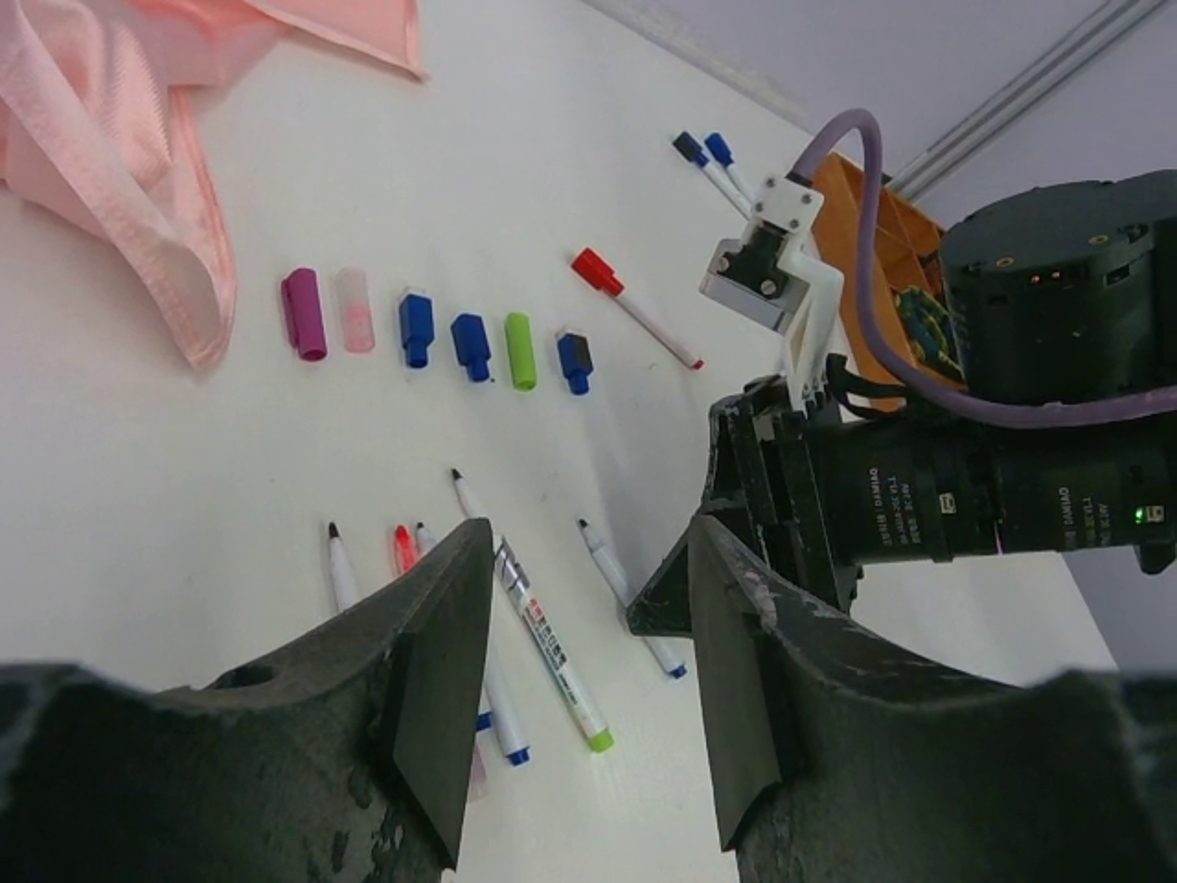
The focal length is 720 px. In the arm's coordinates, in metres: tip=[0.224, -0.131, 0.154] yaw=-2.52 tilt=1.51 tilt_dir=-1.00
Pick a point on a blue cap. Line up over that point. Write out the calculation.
Blue cap: pixel (468, 330)
Going straight down, the gripper lands at: (340, 697)
Error right in the picture ≈ 0.024 m
Error up in the picture ≈ 0.176 m
Picture right, in the arm's axes = (cos(yaw), sin(yaw)) = (cos(-2.52), sin(-2.52)) = (-0.813, -0.582)
Picture up, in the arm's axes = (-sin(yaw), cos(yaw)) = (0.582, -0.813)
Move = error right * picture right + error up * picture up = 0.024 * (-0.813, -0.582) + 0.176 * (0.582, -0.813) = (0.083, -0.157) m
Goal = tip + move = (0.224, -0.131) + (0.083, -0.157) = (0.307, -0.288) m
Length of the move = sqrt(0.083^2 + (-0.157)^2) = 0.178 m
Lined up before moving (within 0.02 m)? 0.178 >= 0.02, so no
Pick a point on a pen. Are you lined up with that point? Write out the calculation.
Pen: pixel (672, 663)
Going straight down, the gripper lands at: (340, 697)
Error right in the picture ≈ 0.150 m
Error up in the picture ≈ 0.038 m
Picture right, in the arm's axes = (cos(yaw), sin(yaw)) = (cos(-2.52), sin(-2.52)) = (-0.813, -0.582)
Picture up, in the arm's axes = (-sin(yaw), cos(yaw)) = (0.582, -0.813)
Move = error right * picture right + error up * picture up = 0.150 * (-0.813, -0.582) + 0.038 * (0.582, -0.813) = (-0.100, -0.118) m
Goal = tip + move = (0.224, -0.131) + (-0.100, -0.118) = (0.124, -0.249) m
Length of the move = sqrt((-0.100)^2 + (-0.118)^2) = 0.155 m
Lined up (within 0.02 m)? 0.155 >= 0.02, so no
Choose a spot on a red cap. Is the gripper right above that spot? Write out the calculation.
Red cap: pixel (591, 267)
Going straight down, the gripper lands at: (340, 697)
Error right in the picture ≈ 0.096 m
Error up in the picture ≈ 0.267 m
Picture right, in the arm's axes = (cos(yaw), sin(yaw)) = (cos(-2.52), sin(-2.52)) = (-0.813, -0.582)
Picture up, in the arm's axes = (-sin(yaw), cos(yaw)) = (0.582, -0.813)
Move = error right * picture right + error up * picture up = 0.096 * (-0.813, -0.582) + 0.267 * (0.582, -0.813) = (0.077, -0.273) m
Goal = tip + move = (0.224, -0.131) + (0.077, -0.273) = (0.301, -0.404) m
Length of the move = sqrt(0.077^2 + (-0.273)^2) = 0.284 m
Lined up (within 0.02 m)? 0.284 >= 0.02, so no
